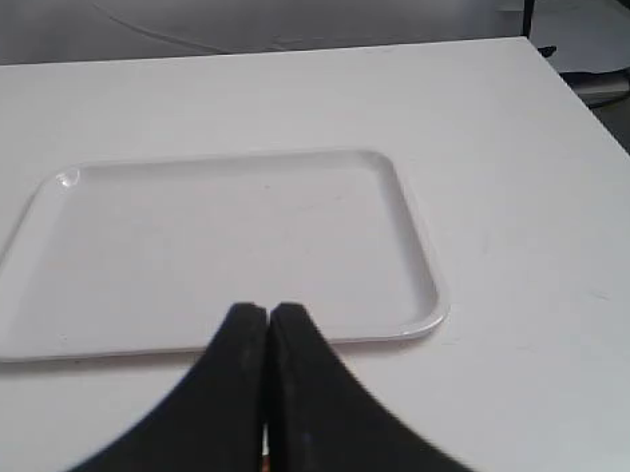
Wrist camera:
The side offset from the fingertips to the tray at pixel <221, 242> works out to 0.9 inches left.
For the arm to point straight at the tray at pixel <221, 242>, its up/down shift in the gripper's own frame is 4.1 inches down.
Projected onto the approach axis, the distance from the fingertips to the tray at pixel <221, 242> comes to 11.7 inches.
